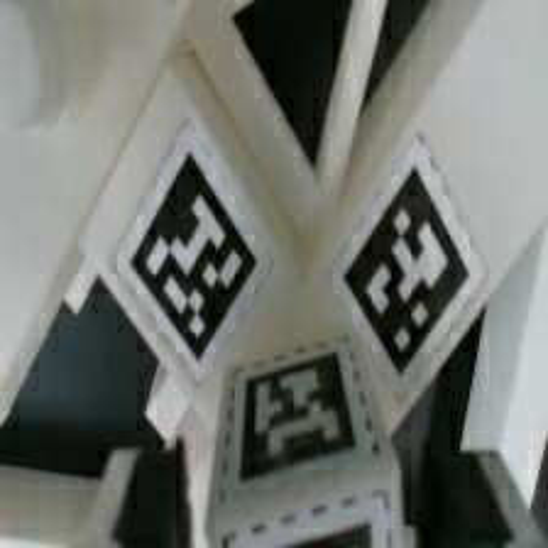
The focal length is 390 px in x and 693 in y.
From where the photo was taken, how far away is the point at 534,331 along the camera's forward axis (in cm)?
16.7

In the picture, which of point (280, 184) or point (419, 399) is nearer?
point (280, 184)

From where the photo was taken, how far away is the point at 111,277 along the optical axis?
8.5 cm

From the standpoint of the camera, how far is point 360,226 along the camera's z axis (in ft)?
0.273

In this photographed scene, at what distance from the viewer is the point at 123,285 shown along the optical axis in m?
0.085

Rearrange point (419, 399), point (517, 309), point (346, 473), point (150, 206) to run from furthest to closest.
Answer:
point (419, 399), point (517, 309), point (150, 206), point (346, 473)

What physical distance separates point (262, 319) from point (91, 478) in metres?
0.174

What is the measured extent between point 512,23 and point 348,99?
0.106ft

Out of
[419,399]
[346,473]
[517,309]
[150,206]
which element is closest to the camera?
[346,473]

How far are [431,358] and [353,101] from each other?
1.48 inches

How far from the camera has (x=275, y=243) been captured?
0.278 ft

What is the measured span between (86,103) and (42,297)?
2.7 cm

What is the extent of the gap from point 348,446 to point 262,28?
0.423ft

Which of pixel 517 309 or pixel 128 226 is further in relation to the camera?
pixel 517 309

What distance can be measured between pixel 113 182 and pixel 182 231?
0.049 ft

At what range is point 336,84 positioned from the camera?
0.089m

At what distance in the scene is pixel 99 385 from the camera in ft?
0.673

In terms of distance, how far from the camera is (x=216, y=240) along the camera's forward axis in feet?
0.275

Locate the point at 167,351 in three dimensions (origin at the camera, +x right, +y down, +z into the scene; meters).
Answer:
(-0.025, 0.011, 0.089)

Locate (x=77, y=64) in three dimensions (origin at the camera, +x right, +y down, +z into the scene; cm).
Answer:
(-3.6, -2.0, 6.9)

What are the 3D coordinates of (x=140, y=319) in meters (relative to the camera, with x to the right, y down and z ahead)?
(-0.031, 0.006, 0.087)

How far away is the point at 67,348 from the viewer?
20.1 cm
